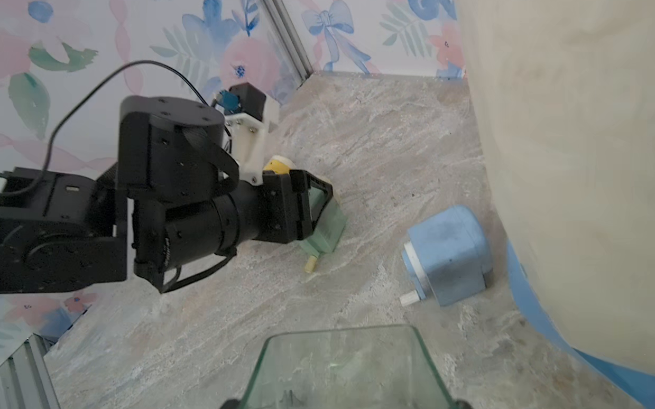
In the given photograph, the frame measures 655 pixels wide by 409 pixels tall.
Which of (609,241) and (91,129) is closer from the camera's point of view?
(609,241)

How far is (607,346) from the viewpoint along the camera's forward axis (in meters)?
0.188

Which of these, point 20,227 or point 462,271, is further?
point 462,271

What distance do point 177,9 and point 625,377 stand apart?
0.790 metres

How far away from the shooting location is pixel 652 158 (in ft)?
0.365

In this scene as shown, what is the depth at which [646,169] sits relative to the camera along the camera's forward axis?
0.115m

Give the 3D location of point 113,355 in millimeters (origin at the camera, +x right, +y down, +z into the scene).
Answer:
(-308, 206, 537)

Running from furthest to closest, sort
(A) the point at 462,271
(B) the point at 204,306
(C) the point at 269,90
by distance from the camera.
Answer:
(C) the point at 269,90, (B) the point at 204,306, (A) the point at 462,271

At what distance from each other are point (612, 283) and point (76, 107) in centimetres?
72.2

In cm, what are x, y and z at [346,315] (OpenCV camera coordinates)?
(2.2, 12.0, 40.8)

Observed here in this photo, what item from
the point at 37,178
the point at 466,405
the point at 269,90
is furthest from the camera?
the point at 269,90

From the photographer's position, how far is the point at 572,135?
0.133 meters

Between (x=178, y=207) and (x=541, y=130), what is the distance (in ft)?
0.816

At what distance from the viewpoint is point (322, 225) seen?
1.419 feet

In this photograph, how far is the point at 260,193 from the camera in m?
0.352

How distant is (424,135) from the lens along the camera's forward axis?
1.809 ft

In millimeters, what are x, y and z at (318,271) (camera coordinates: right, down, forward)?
(-10, 83, 467)

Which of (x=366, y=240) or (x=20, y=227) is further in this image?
(x=366, y=240)

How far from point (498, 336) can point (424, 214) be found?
0.171 m

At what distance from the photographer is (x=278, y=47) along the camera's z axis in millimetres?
834

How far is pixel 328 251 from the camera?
1.566 ft

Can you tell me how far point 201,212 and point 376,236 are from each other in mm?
239

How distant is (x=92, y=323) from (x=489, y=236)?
24.55 inches
